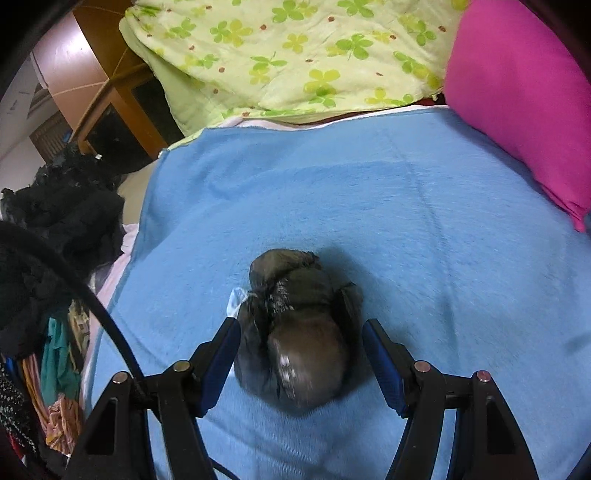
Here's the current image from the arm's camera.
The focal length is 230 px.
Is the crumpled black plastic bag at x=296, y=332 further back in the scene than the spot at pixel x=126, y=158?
no
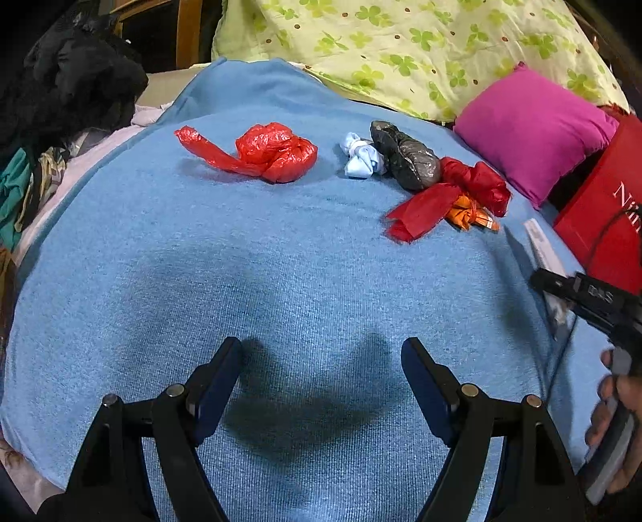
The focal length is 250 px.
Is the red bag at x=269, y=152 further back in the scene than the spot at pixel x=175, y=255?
yes
